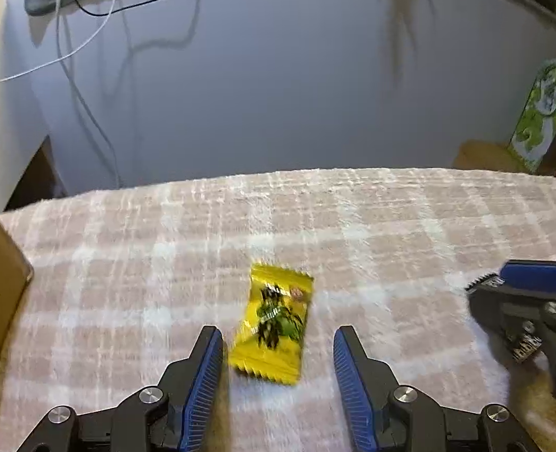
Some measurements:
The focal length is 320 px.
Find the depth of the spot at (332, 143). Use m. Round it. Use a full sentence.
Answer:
The camera's distance to the spot at (332, 143) comes out to 0.60 metres.
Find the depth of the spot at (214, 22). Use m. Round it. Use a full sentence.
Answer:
The camera's distance to the spot at (214, 22) comes out to 0.40 metres.
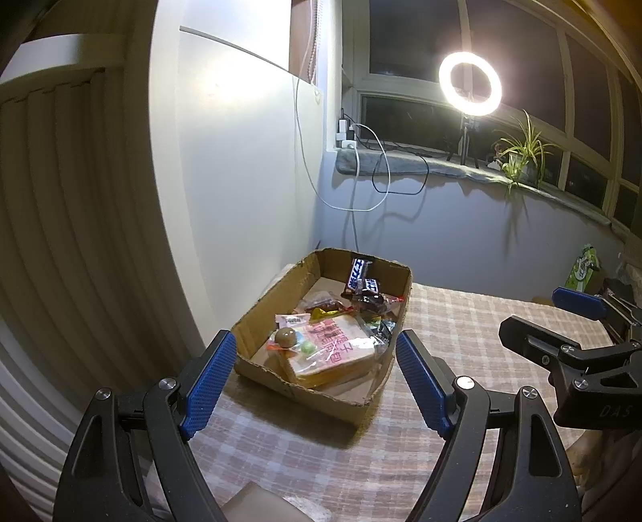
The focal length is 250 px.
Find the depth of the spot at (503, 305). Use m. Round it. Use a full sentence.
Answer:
The camera's distance to the spot at (503, 305) comes out to 0.33 metres.
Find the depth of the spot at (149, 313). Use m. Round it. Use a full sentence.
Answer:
The camera's distance to the spot at (149, 313) comes out to 0.23 metres.
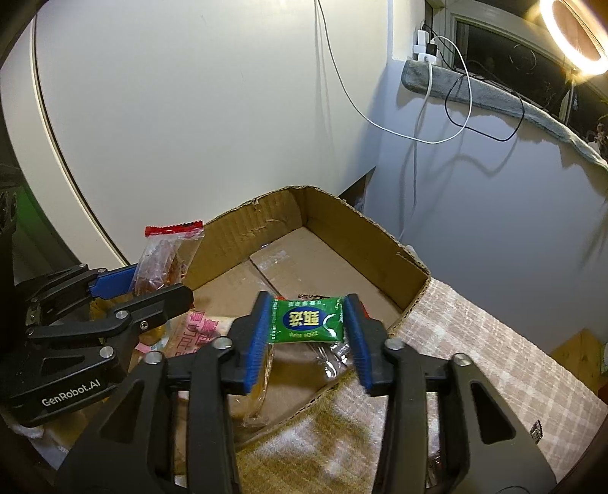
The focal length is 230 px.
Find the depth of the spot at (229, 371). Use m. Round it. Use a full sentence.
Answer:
The camera's distance to the spot at (229, 371) comes out to 0.06 metres.
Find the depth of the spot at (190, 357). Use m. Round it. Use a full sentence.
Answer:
The camera's distance to the spot at (190, 357) comes out to 0.07 metres.
